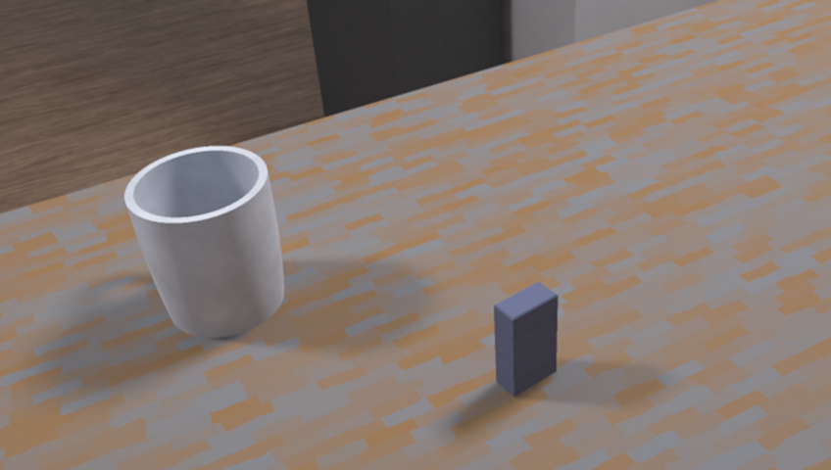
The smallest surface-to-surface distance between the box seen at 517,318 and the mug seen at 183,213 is 15 cm.
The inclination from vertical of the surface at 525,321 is 0°.
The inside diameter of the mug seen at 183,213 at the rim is 7 cm.
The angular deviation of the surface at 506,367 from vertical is 0°.
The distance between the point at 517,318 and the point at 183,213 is 24 cm.
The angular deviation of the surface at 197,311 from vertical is 5°.
